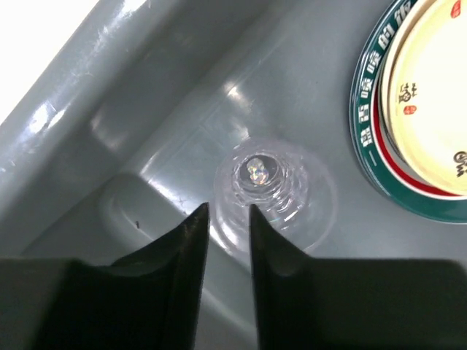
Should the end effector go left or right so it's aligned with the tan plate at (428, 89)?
right

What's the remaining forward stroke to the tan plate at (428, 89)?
9.7cm

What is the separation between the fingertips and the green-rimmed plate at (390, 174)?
14.5cm

